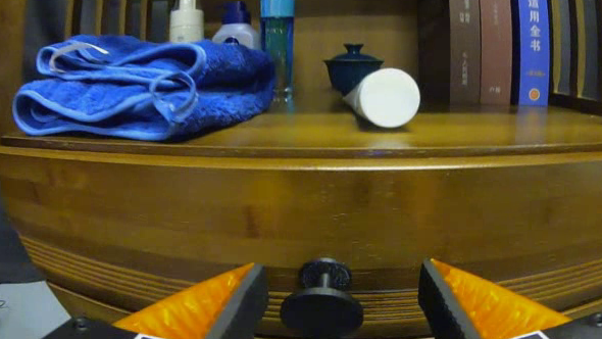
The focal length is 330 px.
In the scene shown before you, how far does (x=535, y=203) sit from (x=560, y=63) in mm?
276

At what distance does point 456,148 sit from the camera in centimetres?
15.2

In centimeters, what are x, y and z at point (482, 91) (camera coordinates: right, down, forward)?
(19.5, -9.4, 31.4)

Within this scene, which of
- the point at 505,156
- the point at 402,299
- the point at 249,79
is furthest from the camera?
the point at 249,79

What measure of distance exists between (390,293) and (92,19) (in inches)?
16.13

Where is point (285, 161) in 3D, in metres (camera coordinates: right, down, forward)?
(-0.008, -0.004, 0.158)

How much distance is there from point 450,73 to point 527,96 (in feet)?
0.320

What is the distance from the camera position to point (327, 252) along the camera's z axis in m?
0.165

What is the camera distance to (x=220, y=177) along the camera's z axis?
0.158 m

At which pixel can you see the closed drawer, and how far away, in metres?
[336, 215], 0.157 metres

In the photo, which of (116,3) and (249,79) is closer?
(249,79)

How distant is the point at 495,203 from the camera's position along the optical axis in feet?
0.473

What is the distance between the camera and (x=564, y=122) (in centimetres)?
20.4

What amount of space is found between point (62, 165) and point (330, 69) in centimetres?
31.6

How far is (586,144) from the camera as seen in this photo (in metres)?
0.140

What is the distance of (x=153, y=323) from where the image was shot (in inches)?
3.75

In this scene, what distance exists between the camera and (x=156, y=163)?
0.531 feet

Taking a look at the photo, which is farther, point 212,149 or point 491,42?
point 491,42
